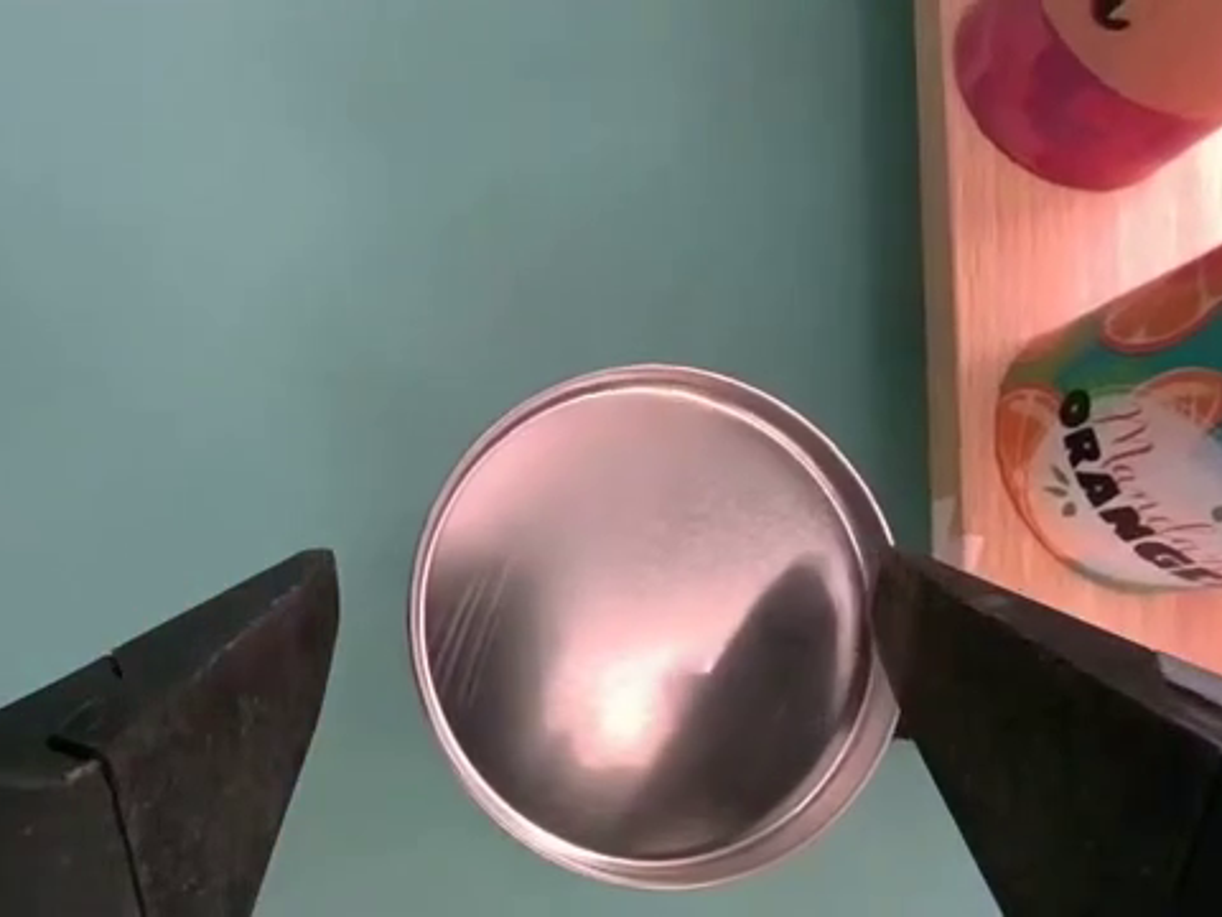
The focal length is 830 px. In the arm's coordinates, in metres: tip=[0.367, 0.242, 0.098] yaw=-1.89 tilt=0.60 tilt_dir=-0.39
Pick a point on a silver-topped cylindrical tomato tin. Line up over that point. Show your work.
Silver-topped cylindrical tomato tin: at (645, 625)
Where the gripper would land: (622, 600)
Error right in the picture ≈ 0.003 m
Error up in the picture ≈ -0.003 m
Picture right, in the arm's axes = (cos(yaw), sin(yaw)) = (cos(-1.89), sin(-1.89)) = (-0.314, -0.949)
Picture up, in the arm's axes = (-sin(yaw), cos(yaw)) = (0.949, -0.314)
Move = error right * picture right + error up * picture up = 0.003 * (-0.314, -0.949) + (-0.003) * (0.949, -0.314) = (-0.004, -0.002) m
Target = tip + move = (0.367, 0.242) + (-0.004, -0.002) = (0.363, 0.240) m
Length of the move = sqrt((-0.004)^2 + (-0.002)^2) = 0.004 m
Lined up already (within 0.02 m)? 0.004 < 0.02, so yes
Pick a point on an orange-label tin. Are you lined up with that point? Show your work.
Orange-label tin: at (1187, 406)
Where the gripper would land: (622, 600)
Error right in the picture ≈ 0.097 m
Error up in the picture ≈ 0.033 m
Picture right, in the arm's axes = (cos(yaw), sin(yaw)) = (cos(-1.89), sin(-1.89)) = (-0.314, -0.949)
Picture up, in the arm's axes = (-sin(yaw), cos(yaw)) = (0.949, -0.314)
Move = error right * picture right + error up * picture up = 0.097 * (-0.314, -0.949) + 0.033 * (0.949, -0.314) = (0.001, -0.102) m
Target = tip + move = (0.367, 0.242) + (0.001, -0.102) = (0.368, 0.140) m
Length of the move = sqrt(0.001^2 + (-0.102)^2) = 0.102 m
Lined up (within 0.02 m)? 0.102 >= 0.02, so no
